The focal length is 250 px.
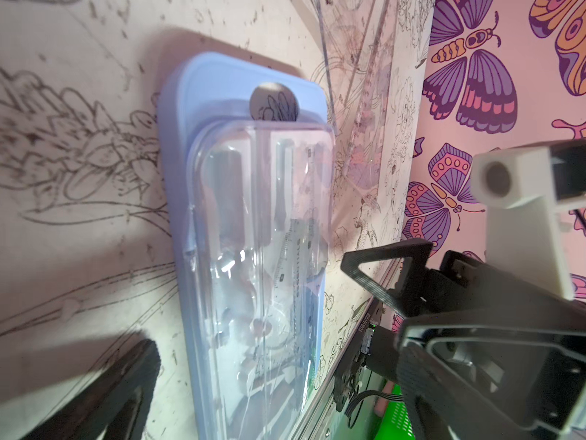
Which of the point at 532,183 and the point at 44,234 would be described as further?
the point at 532,183

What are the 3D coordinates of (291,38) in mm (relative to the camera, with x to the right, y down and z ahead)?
(-1, -92, 132)

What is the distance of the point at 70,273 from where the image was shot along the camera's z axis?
0.225 feet

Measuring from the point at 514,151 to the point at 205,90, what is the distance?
0.572ft

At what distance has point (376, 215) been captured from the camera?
14.32 inches

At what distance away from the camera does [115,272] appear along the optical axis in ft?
0.259

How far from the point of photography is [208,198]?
0.085m

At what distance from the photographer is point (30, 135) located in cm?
5.7

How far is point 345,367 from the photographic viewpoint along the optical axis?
0.330 m

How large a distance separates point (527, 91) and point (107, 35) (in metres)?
0.631

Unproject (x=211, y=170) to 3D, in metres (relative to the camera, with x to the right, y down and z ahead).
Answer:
(-0.028, -0.016, 0.083)

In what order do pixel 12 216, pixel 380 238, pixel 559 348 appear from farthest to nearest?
pixel 380 238 → pixel 559 348 → pixel 12 216

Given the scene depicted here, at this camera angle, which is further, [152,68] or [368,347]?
[368,347]

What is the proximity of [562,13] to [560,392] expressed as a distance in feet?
1.864

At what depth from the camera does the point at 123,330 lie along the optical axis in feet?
0.278

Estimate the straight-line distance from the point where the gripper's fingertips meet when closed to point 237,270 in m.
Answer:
0.035

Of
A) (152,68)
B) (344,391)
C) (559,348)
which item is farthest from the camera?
(344,391)

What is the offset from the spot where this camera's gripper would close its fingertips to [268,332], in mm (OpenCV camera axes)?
(-8, 7, 35)

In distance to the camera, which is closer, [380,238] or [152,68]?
[152,68]

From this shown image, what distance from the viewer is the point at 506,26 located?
445mm

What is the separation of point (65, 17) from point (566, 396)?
225 millimetres

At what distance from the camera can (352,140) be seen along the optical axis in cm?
22.9

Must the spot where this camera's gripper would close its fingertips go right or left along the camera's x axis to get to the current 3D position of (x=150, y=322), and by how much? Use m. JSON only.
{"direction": "left", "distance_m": 0.050}

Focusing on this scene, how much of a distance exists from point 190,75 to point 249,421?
0.507 feet

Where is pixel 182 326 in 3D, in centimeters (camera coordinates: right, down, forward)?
(-4.8, 4.3, 10.6)

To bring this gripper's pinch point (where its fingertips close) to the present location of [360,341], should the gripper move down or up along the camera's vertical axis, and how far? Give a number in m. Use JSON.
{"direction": "down", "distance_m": 0.119}
